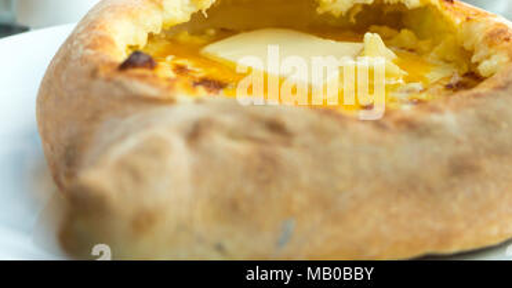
**Question:** What margin of depth does the melted cheese filling at (304, 46) have over the baked bread boat at (311, 157)?
**Answer:** 110 mm.

**Question:** What margin of depth does the surface at (246, 6) have over the surface at (311, 134)?
**Answer:** 134 mm.

**Question:** How far away does the surface at (287, 7) sit from the point where this was shot?
**Answer:** 477 mm.

**Question:** For this image, determine the depth of the surface at (21, 115).
**Answer:** 432 mm.

